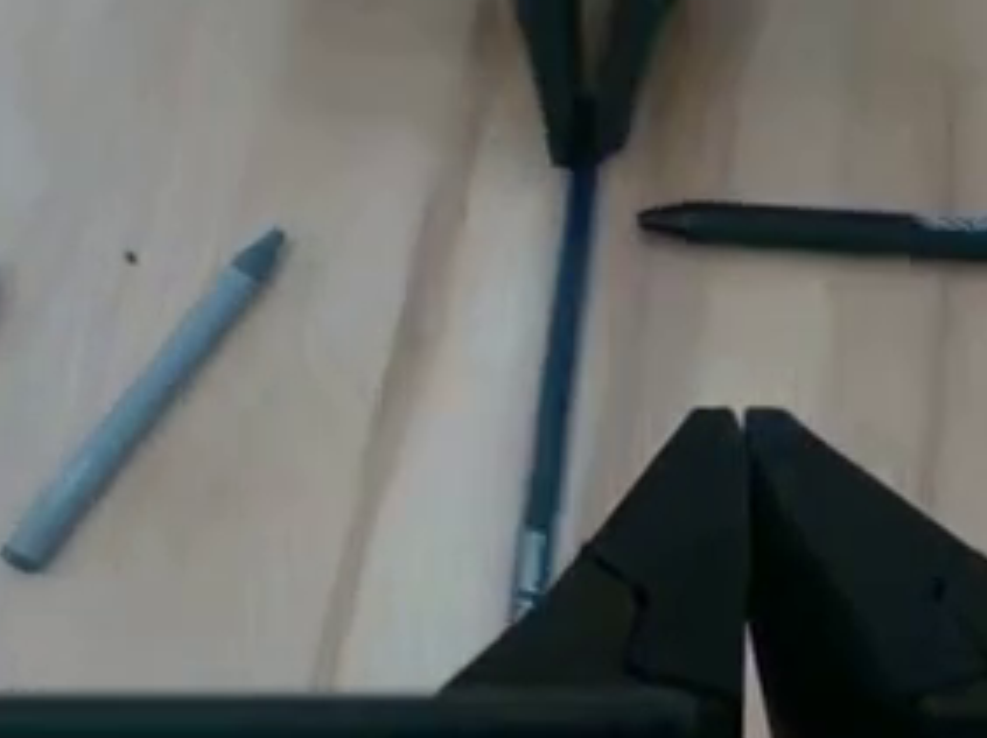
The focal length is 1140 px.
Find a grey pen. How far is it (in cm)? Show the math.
Pixel: (64, 501)
Endpoints: (17, 564), (275, 233)
Size in pixels = sqrt((275 - 17)**2 + (564 - 233)**2) = 420 px
Actual size ~ 8.6 cm
Depth = focal length * actual size / size in pixels = 1140 * 8.6 / 420 = 23.3 cm
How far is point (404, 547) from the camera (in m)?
0.231
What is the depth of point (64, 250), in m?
0.263
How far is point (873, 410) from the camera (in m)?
0.241
